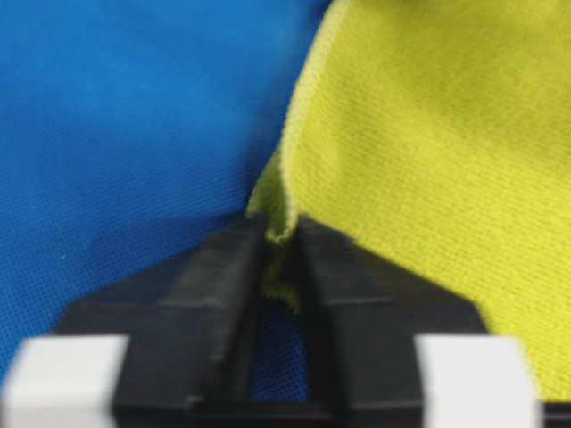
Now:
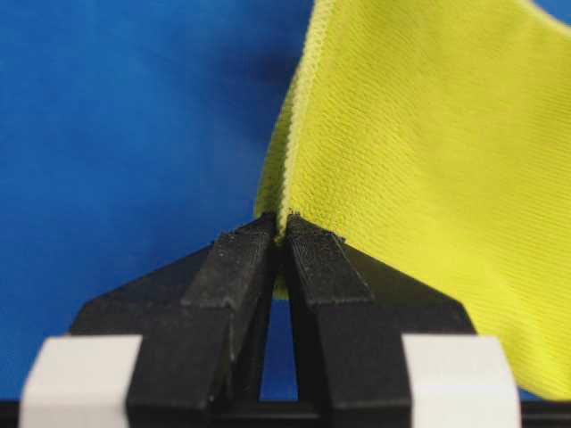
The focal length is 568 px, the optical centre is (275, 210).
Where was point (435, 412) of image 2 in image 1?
on the gripper
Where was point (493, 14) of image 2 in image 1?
out of view
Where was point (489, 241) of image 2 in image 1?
out of view
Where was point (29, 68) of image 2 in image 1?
out of view
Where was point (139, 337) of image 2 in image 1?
on the gripper
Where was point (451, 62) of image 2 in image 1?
out of view
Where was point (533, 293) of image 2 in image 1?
out of view
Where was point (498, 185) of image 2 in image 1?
out of view
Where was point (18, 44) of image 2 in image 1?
out of view
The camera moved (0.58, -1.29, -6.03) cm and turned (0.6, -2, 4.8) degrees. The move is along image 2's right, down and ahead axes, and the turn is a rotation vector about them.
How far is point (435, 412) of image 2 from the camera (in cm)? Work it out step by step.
Match in image 1: it moves with the camera, so can't triangulate
Estimated depth ≈ 6.3 cm
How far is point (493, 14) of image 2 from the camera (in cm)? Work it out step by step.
Match in image 1: out of view, so can't triangulate
Estimated depth ≈ 17.6 cm
